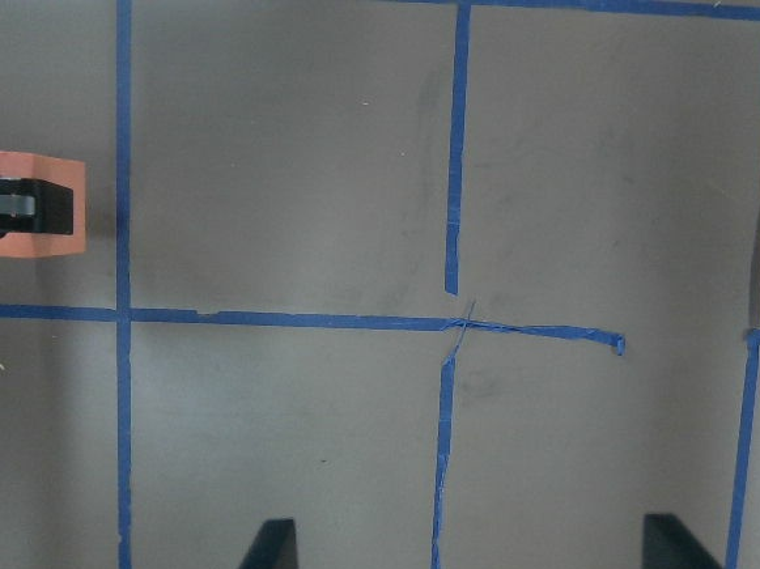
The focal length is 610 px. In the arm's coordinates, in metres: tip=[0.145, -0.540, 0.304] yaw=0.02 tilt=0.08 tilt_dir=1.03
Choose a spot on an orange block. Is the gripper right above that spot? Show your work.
Orange block: at (66, 173)
Spot straight below the gripper: (424, 377)
Gap right in the image ≈ -0.230 m
Gap up in the image ≈ 0.147 m
Image right, in the arm's axes = (cos(yaw), sin(yaw)) = (cos(0.02), sin(0.02)) = (1.000, 0.020)
Image up, in the arm's axes = (-sin(yaw), cos(yaw)) = (-0.020, 1.000)
Move = gap right · image right + gap up · image up = -0.230 · (1.000, 0.020) + 0.147 · (-0.020, 1.000) = (-0.233, 0.142) m
New position = tip + move = (0.145, -0.540) + (-0.233, 0.142) = (-0.088, -0.398) m
Distance to move = √((-0.233)² + 0.142²) = 0.273 m
Lined up (within 0.02 m)? 0.273 ≥ 0.02, so no
